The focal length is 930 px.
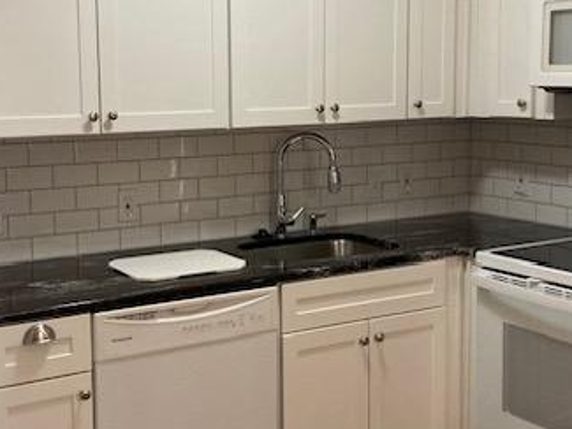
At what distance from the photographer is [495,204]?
12.9ft

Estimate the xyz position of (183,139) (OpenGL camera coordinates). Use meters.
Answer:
(-0.36, 0.27, -3.29)

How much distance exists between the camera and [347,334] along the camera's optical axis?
3.02 meters

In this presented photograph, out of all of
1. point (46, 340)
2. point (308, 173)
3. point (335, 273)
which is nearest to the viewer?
point (46, 340)

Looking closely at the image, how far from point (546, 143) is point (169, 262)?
1.62m

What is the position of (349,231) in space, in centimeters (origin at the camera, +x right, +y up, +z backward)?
(24, -6, -357)

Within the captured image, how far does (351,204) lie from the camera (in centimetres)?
371

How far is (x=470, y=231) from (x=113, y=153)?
1380 millimetres

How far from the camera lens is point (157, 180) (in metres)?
3.26

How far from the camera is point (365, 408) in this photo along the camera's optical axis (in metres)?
3.11

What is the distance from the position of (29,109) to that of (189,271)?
68 cm

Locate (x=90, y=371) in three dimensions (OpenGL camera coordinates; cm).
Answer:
(-54, -44, -256)

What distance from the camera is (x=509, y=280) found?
3.03 metres

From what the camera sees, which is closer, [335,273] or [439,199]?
[335,273]

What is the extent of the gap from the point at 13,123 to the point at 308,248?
1285mm

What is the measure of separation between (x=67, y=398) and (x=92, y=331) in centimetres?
19

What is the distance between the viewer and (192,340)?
2717 millimetres

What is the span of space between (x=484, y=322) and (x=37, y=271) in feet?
4.92

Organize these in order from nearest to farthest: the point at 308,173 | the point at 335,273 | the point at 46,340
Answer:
the point at 46,340
the point at 335,273
the point at 308,173

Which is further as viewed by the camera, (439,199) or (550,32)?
(439,199)

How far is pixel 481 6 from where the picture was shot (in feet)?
11.4

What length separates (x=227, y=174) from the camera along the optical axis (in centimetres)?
340

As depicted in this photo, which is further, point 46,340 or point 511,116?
point 511,116
